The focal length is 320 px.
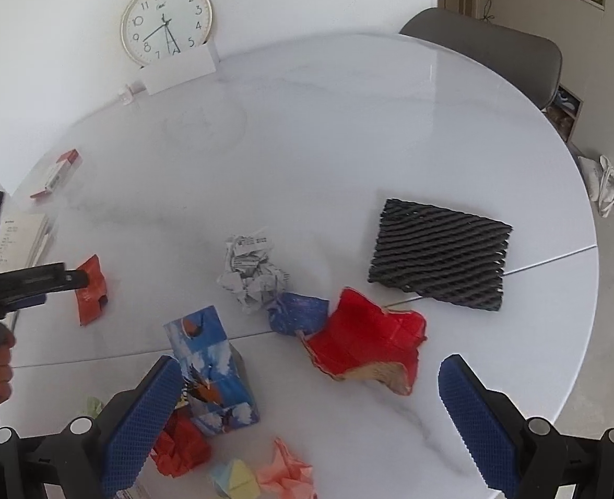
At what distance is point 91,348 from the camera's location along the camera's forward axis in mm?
289

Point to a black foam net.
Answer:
(440, 254)

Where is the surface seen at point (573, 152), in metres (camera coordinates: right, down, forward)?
(1.599, -0.620, 1.388)

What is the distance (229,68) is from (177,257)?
0.575m

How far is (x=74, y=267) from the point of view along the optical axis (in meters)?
0.372

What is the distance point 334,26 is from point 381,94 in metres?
0.431

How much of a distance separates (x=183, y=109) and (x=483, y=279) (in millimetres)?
615

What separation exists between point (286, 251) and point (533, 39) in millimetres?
772

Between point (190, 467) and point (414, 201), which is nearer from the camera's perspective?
point (190, 467)

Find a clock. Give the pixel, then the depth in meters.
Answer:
[166, 23], 0.605 meters

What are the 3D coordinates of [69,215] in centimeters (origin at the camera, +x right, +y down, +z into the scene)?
(-41.9, -6.7, 45.4)

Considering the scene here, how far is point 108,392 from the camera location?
10.08 inches

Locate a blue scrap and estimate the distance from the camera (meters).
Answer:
(297, 312), 0.243 meters

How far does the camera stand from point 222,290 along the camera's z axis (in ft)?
1.006

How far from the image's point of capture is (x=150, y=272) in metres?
0.337

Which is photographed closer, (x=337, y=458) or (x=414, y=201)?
(x=337, y=458)

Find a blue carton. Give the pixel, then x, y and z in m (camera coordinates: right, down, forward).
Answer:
[214,370], at (-0.070, 0.091, 0.225)

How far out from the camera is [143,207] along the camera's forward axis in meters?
0.411

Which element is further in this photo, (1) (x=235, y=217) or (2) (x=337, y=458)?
(1) (x=235, y=217)

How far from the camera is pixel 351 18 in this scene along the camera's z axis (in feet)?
2.356

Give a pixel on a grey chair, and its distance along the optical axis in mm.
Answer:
(492, 56), 575 mm

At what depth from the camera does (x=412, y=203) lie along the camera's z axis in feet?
1.007
